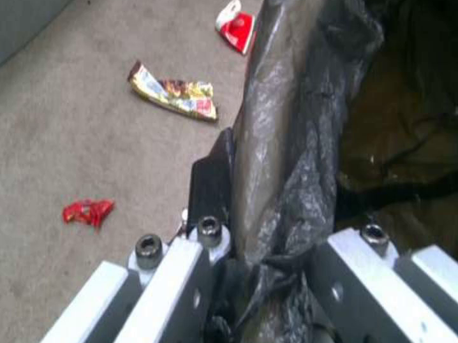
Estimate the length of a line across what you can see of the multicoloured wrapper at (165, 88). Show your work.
Actual span ≈ 18.8 cm
Edge pixels: (128, 77), (213, 104)
Span in pixels = sqrt((213 - 128)^2 + (104 - 77)^2) = 89 px
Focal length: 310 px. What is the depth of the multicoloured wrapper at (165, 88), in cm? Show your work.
Distance from the camera = focal length * actual span / span in pixels = 310 * 18.8 / 89 = 65.5 cm
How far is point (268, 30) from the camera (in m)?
0.13
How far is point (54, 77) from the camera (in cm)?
64.4
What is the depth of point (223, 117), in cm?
67.8
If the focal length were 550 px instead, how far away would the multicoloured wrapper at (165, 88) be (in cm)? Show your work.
Distance from the camera = focal length * actual span / span in pixels = 550 * 18.8 / 89 = 116.2 cm
